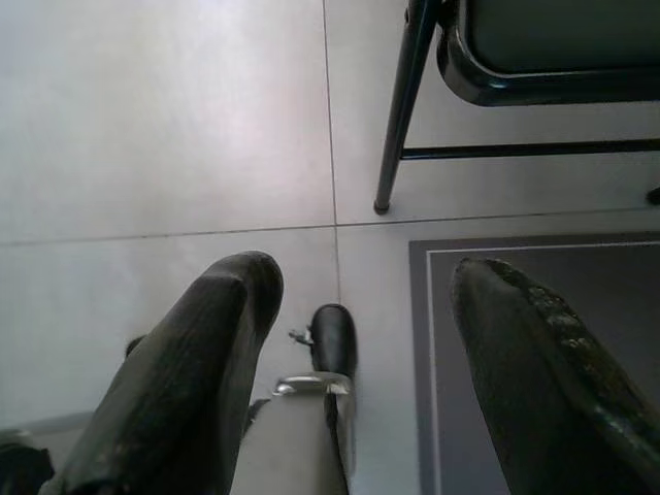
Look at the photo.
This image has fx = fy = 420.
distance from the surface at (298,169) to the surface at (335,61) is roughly 176 millimeters
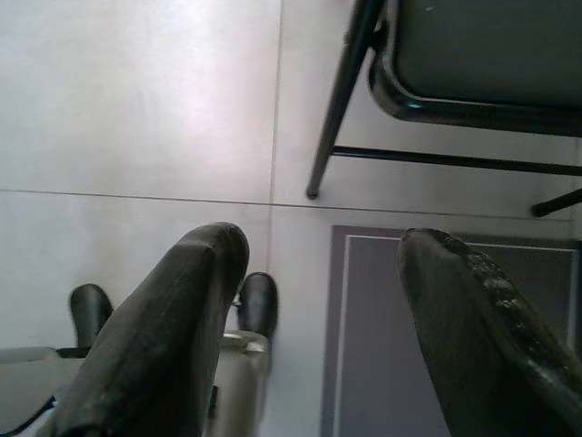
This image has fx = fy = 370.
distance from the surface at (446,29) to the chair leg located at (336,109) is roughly 134 millimeters
